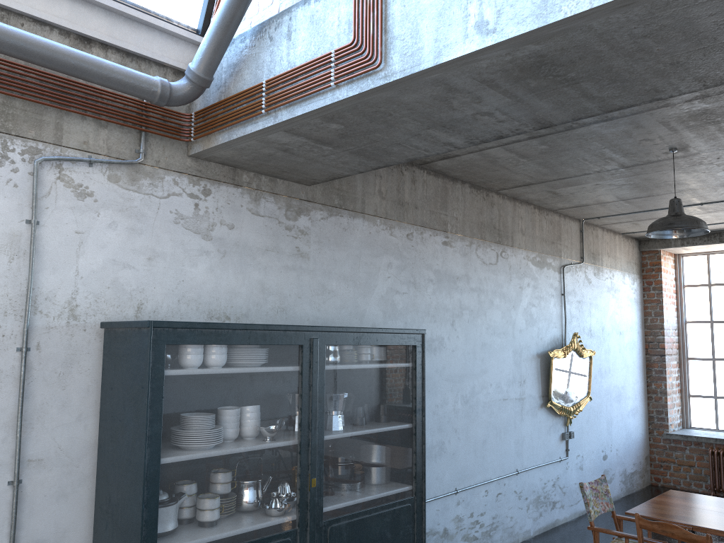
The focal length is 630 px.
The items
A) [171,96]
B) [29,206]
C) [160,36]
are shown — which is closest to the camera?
[29,206]

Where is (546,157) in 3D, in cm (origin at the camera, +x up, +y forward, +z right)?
(105, 577, 170)

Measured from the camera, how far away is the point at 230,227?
4.43 metres

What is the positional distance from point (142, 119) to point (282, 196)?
120 cm

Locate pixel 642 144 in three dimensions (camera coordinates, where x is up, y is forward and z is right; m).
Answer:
(1.09, 5.38, 2.41)

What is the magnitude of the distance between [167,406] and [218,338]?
0.47 meters

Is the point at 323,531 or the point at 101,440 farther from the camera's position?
the point at 323,531

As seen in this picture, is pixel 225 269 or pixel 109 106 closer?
pixel 109 106

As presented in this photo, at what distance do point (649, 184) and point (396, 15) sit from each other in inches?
187

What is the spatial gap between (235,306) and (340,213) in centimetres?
131

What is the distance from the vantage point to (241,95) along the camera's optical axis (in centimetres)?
378

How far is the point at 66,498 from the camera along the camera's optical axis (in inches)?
138

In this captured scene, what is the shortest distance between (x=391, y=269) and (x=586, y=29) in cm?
339

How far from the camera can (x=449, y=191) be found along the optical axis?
6.41 metres

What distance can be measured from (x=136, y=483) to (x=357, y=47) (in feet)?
8.17

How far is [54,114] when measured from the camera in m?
3.60

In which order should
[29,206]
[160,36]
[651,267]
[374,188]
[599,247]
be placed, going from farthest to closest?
[651,267] > [599,247] > [374,188] > [160,36] > [29,206]

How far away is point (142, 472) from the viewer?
3.22 m

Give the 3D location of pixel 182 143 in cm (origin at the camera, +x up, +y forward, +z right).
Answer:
(85, 420, -120)

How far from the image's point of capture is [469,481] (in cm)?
631

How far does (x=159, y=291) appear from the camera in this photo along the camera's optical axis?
4.00m

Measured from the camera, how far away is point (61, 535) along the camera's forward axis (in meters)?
3.47

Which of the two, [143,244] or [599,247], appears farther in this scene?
[599,247]
